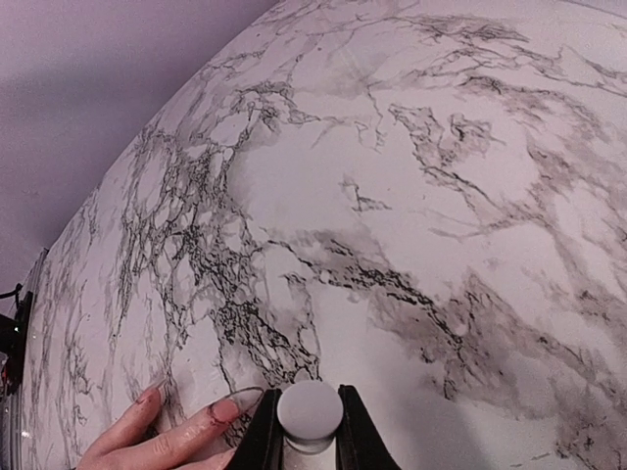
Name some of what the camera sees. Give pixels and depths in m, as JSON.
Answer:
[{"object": "white round-topped brush cap", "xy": [309, 411], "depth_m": 0.074}]

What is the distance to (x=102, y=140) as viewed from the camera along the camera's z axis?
1.676 feet

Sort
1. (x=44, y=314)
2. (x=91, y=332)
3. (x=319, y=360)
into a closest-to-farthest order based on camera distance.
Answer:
(x=319, y=360), (x=91, y=332), (x=44, y=314)

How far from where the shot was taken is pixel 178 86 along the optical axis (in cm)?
52.3

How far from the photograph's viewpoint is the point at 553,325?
0.296 feet

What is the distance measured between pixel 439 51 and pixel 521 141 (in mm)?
99

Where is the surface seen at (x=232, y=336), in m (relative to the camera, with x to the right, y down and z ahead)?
(-0.037, 0.053, 0.166)

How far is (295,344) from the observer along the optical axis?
0.473 ft

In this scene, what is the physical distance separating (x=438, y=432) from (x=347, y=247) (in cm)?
9.0

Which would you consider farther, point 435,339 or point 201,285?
point 201,285

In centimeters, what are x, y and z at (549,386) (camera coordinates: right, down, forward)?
(7.9, 5.0, 8.1)

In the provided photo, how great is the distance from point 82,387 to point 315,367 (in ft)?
0.763

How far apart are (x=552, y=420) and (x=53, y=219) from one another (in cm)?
75.2

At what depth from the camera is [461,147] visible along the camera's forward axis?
14.6 cm

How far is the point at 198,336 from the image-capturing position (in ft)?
0.591

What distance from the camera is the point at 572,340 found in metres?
0.084

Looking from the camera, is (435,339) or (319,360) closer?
(435,339)

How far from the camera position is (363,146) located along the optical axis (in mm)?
182
